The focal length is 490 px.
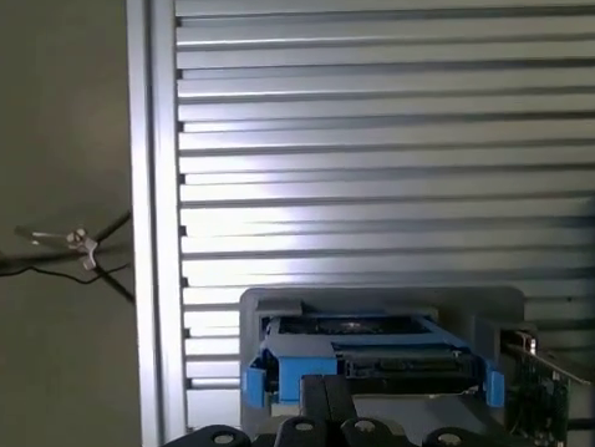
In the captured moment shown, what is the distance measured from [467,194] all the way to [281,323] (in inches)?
7.02

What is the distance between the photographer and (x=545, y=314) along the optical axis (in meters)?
0.382

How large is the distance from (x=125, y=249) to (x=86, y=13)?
599 millimetres

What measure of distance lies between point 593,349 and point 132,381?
108.9 cm

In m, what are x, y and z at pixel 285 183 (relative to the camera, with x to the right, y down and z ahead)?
(-0.009, -0.030, 0.382)

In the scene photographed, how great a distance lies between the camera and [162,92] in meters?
0.384

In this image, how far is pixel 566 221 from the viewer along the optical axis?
0.384 metres

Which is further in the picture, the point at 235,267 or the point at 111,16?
the point at 111,16

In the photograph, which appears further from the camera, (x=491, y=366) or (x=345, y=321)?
(x=345, y=321)

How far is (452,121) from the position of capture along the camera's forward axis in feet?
1.261

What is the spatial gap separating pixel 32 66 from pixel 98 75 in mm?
172

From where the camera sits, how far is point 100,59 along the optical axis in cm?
121.4

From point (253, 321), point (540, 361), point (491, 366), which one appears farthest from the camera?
point (253, 321)

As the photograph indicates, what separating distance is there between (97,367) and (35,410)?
8.03 inches

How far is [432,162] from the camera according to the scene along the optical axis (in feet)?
1.259

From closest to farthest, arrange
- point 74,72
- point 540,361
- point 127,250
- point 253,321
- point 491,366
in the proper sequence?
point 491,366 < point 540,361 < point 253,321 < point 127,250 < point 74,72

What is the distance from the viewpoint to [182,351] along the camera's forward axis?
380mm

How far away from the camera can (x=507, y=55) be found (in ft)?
1.264

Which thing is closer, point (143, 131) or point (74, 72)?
point (143, 131)

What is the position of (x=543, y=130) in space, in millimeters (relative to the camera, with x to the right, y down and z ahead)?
(189, -72, 384)

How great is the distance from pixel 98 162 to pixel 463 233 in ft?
3.434

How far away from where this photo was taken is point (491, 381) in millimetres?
215

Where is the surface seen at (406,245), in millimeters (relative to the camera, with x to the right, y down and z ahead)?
(84, 18, 382)
